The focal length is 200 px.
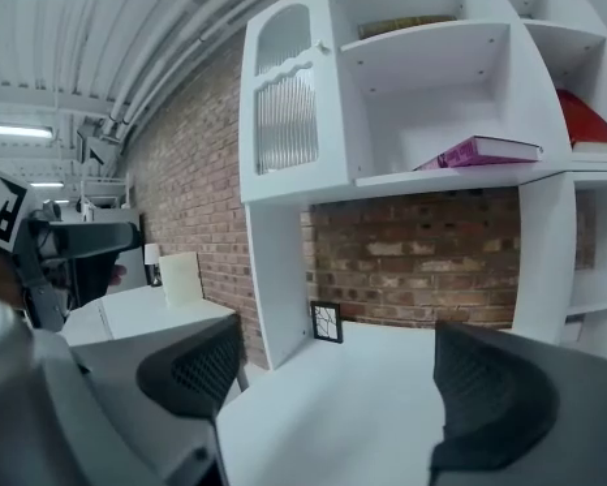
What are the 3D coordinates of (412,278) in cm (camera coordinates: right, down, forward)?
(35.9, 12.3, 59.2)

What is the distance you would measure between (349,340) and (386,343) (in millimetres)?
132

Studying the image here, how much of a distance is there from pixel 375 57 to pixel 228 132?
905 millimetres

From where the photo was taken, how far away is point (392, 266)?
624 millimetres

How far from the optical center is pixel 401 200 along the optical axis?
0.573m

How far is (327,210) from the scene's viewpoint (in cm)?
72.7

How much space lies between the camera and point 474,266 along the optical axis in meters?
0.476

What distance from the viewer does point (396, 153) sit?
0.501 meters

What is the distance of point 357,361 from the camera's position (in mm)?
559

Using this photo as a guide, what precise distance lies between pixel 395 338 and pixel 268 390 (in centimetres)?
41.3

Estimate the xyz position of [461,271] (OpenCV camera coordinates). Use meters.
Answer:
(0.493, 0.100, 0.501)

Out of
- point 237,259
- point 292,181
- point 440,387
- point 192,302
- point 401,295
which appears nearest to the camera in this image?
point 440,387

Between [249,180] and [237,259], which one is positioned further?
[237,259]

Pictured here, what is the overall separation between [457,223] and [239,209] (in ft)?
3.143

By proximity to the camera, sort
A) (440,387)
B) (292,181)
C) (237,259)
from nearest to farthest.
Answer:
(440,387), (292,181), (237,259)

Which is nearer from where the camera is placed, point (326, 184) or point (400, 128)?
point (326, 184)

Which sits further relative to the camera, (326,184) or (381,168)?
(381,168)

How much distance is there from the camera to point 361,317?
0.715 m

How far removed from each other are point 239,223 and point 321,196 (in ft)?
2.165

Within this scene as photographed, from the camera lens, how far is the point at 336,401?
1.380ft

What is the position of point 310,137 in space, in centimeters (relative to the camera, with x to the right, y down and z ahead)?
(1.0, -22.0, 37.9)

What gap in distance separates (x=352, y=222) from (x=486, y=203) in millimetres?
447

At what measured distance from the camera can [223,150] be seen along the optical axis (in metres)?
1.030
